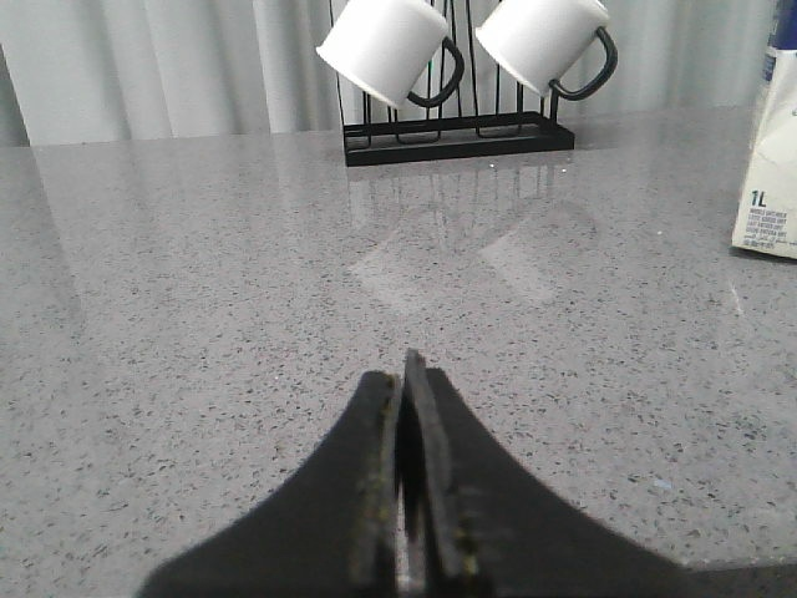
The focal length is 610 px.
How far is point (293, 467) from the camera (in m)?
0.221
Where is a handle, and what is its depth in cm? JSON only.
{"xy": [595, 84], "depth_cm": 54.6}
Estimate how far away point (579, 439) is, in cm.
22.7
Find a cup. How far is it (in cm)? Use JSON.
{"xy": [536, 37], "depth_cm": 53.0}
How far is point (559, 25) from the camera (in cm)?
52.3
